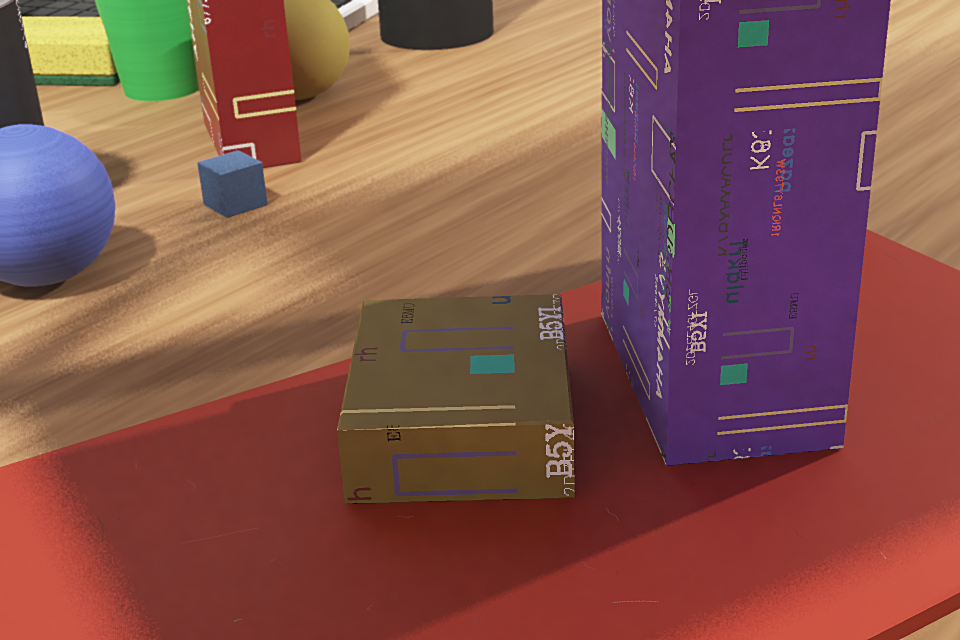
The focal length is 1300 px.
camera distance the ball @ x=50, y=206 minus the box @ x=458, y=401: 5 inches
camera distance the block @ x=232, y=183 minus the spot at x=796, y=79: 10 inches
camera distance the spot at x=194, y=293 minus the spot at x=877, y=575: 7 inches
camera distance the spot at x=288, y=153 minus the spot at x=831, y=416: 10 inches
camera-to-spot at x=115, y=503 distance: 16 inches
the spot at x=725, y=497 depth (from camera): 15 inches
